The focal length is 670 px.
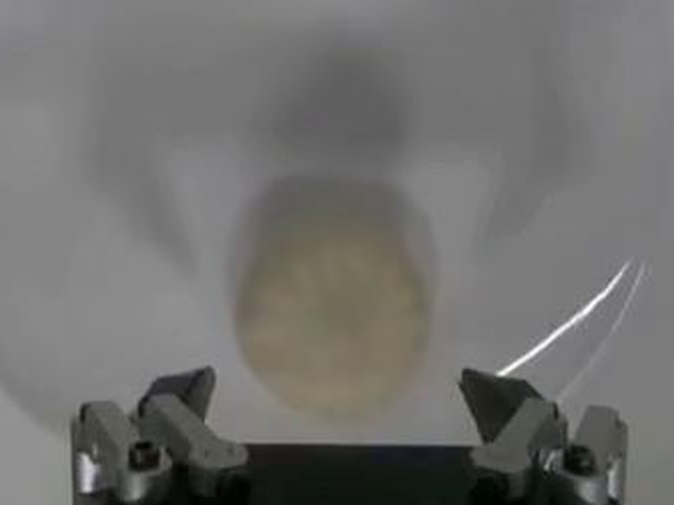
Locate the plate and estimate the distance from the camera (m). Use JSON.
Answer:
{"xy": [23, 159], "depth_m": 0.256}

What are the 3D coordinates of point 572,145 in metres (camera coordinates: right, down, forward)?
(0.101, -0.046, 0.288)

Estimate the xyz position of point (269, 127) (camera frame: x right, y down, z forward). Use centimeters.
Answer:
(-2.8, -5.2, 27.5)

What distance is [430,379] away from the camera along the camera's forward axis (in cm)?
28.6

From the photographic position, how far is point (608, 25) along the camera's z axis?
28.0 centimetres

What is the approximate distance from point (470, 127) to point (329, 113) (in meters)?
0.061

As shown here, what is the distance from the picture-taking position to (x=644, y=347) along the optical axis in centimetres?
31.2

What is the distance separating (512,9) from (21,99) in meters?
0.205

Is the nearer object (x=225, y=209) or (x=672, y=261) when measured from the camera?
(x=225, y=209)

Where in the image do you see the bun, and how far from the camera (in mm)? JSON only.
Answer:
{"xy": [331, 317], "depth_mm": 283}

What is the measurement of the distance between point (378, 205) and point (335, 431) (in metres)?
0.097

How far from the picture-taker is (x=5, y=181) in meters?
0.253

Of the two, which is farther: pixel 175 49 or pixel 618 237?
pixel 618 237

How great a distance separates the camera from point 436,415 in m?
0.284

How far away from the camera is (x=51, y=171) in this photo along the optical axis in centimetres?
25.9

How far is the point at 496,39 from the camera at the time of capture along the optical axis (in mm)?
283

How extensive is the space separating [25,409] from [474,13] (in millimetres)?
253

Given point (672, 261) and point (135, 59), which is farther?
point (672, 261)

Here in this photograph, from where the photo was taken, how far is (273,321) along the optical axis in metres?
0.280
